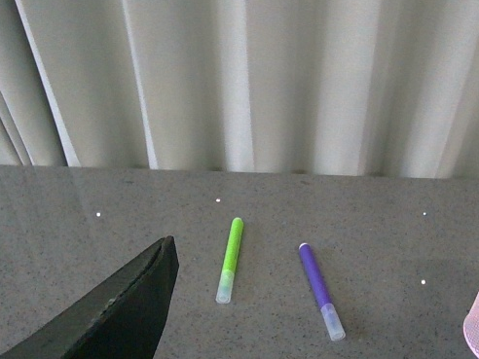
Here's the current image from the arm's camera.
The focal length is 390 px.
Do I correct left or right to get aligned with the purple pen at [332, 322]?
right
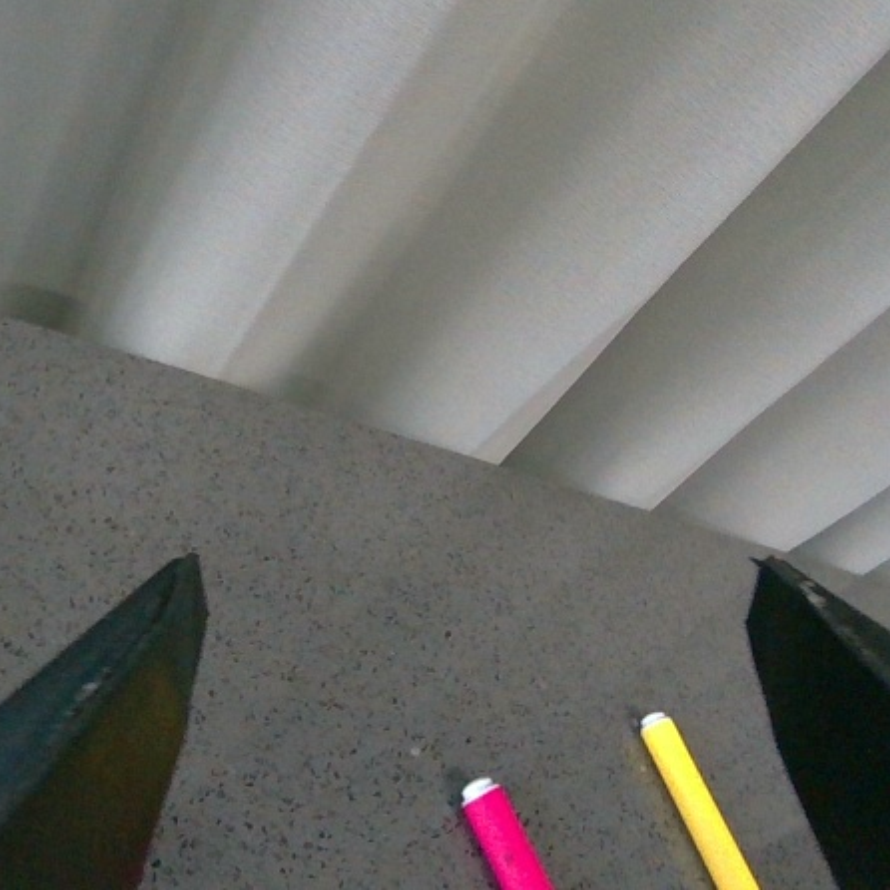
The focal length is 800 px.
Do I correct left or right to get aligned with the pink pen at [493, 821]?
right
